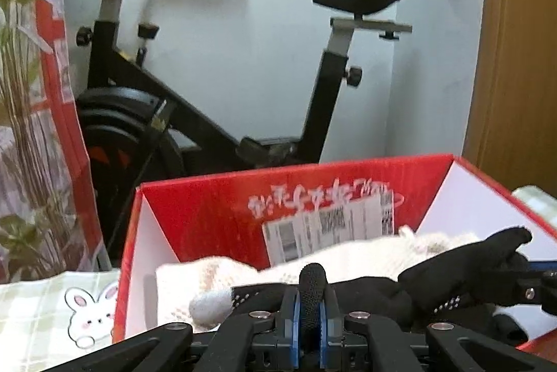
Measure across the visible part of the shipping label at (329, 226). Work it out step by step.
Actual size ≈ 13.1 cm
Opposite edges: (266, 244), (393, 210)
Size in the image = √((393 − 266)² + (244 − 210)²) = 131 px
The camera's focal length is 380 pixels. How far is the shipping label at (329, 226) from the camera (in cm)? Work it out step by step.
Distance from the camera = focal length × actual size / size in the image = 380 × 13.1 / 131 = 38.0 cm
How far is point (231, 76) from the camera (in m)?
1.158
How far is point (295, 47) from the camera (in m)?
1.144
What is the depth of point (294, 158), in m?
0.815
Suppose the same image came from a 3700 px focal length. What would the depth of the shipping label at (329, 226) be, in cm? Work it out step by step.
Distance from the camera = focal length × actual size / size in the image = 3700 × 13.1 / 131 = 370.0 cm
